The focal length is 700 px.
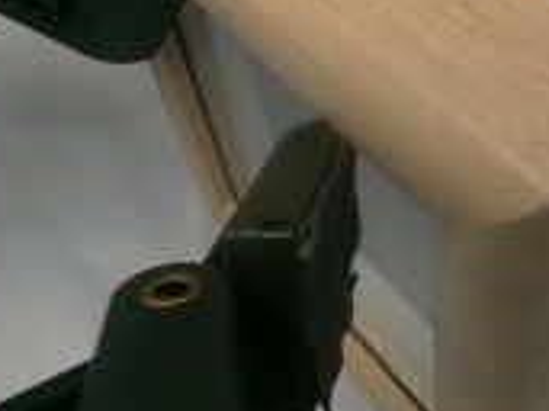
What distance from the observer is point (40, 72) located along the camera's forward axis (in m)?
0.281

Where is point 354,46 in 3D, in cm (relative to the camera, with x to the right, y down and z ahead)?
(0.9, -1.8, 7.8)

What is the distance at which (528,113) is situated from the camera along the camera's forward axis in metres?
0.068

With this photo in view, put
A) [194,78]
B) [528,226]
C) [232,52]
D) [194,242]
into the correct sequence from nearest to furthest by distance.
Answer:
[528,226] → [232,52] → [194,78] → [194,242]

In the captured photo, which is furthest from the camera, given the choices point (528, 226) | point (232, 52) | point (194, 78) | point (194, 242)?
point (194, 242)

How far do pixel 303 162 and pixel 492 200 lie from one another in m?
0.025

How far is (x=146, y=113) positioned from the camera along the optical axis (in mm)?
257

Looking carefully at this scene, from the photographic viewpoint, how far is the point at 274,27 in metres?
0.085

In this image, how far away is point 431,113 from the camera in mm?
71

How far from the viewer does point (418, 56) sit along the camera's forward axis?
76 millimetres

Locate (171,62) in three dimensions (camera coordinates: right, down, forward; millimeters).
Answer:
(-22, -31, 158)

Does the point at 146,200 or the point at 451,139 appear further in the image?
the point at 146,200

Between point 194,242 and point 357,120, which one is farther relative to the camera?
point 194,242

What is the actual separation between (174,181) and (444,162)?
0.173 m

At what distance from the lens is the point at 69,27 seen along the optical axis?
141mm

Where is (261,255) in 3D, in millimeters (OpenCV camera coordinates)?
(-1, 5, 71)

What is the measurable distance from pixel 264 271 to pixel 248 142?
3.26 inches

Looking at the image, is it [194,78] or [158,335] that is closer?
[158,335]

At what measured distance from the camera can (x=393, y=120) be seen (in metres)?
0.073

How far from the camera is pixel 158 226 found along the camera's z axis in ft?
0.741

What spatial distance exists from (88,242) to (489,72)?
175 mm

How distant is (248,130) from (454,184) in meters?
0.082

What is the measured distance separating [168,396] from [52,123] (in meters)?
0.218
